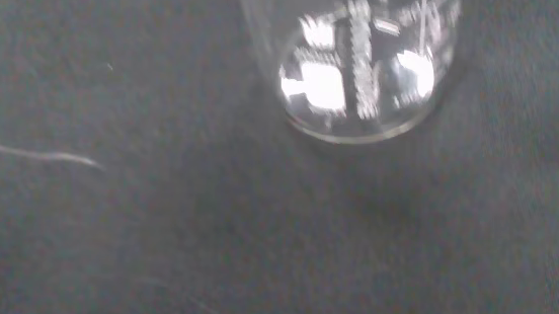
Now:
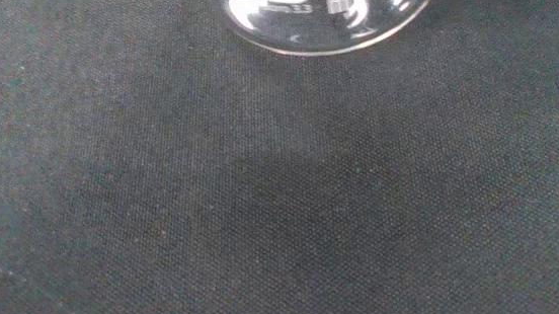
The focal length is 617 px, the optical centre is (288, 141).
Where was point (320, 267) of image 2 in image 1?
[391, 281]
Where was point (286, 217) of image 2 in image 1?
[363, 243]
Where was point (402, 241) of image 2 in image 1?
[451, 262]
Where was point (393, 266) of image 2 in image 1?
[445, 280]
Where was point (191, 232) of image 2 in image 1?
[292, 254]
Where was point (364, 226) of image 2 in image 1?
[422, 250]
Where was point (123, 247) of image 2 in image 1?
[241, 265]
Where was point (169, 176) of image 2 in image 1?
[272, 212]
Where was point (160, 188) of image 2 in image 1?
[266, 221]
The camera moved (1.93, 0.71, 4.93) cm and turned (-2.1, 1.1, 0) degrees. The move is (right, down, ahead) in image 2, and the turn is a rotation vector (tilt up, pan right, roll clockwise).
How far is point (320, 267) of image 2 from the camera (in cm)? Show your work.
Same point in image 1: (391, 281)
Lens distortion: small
Corrected for the turn = (391, 281) rotated by (2.1, -1.1, 0) degrees = (378, 257)
Disparity in x = 378 - 320 = 58 px
Pixels from centre = 378 - 288 = 90 px
Depth = (focal length * move right - pixels from centre * move ahead) / disparity = (617 * 1.93 - 90 * 4.93) / 58 = (1190.81 - 443.7) / 58 = 747.11 / 58 = 12.9 cm
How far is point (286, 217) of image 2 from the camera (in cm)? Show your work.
Same point in image 1: (363, 243)
Lens distortion: small
Corrected for the turn = (363, 243) rotated by (2.1, -1.1, 0) degrees = (351, 220)
Disparity in x = 351 - 286 = 65 px
Pixels from centre = 351 - 288 = 63 px
Depth = (focal length * move right - pixels from centre * move ahead) / disparity = (617 * 1.93 - 63 * 4.93) / 65 = (1190.81 - 310.59) / 65 = 880.22 / 65 = 13.5 cm
